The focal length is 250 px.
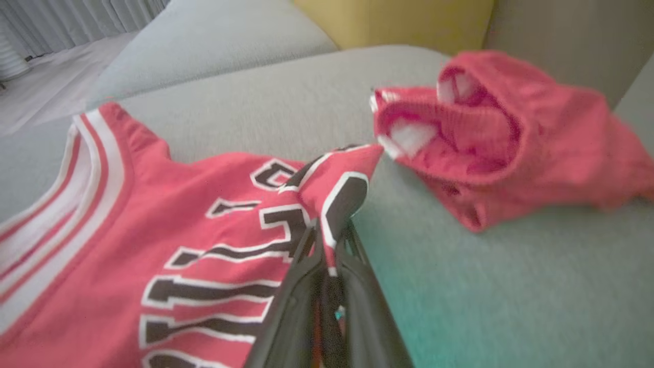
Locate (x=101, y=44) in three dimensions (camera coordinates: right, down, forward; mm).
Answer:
(-2275, -1611, 2413)

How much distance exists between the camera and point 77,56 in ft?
7.274

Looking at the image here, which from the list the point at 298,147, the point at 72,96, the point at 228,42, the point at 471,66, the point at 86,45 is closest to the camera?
the point at 471,66

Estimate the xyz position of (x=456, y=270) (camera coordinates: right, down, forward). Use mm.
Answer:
(73, 37, 143)

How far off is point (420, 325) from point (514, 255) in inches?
2.80

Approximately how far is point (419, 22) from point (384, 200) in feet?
1.609

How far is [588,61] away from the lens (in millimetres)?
423

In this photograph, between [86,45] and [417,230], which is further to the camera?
[86,45]

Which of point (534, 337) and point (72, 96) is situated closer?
point (534, 337)

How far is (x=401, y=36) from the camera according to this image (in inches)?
19.35

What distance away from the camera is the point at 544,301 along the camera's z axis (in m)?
0.126

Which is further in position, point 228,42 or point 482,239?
point 228,42

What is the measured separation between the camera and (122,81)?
1.626 feet

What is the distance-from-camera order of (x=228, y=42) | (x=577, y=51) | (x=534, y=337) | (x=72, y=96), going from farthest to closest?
(x=72, y=96)
(x=228, y=42)
(x=577, y=51)
(x=534, y=337)

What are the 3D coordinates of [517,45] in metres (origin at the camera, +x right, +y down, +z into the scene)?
(0.393, -0.329, 0.505)

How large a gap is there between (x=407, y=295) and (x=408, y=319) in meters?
0.013

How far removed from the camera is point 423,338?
12.2cm

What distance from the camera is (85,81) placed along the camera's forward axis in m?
1.650

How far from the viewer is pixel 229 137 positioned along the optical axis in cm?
23.2

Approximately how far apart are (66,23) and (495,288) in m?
4.092

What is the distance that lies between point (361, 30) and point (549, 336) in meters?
0.572

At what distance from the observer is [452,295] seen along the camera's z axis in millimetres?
135

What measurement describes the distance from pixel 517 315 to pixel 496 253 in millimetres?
35
